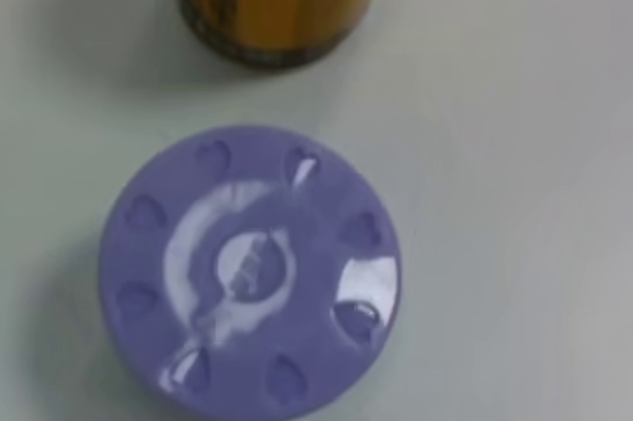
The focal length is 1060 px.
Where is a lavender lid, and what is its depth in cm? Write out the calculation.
Location: (251, 267)
Opposite edges: (111, 211), (387, 336)
Span in the image = sqrt((387 - 111)**2 + (336 - 211)**2) = 303 px
Actual span ~ 7.5 cm
Distance = focal length * actual span / span in the image = 1060 * 7.5 / 303 = 26.2 cm
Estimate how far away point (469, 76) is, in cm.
33.4
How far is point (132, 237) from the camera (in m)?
0.266
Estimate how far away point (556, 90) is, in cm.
33.1
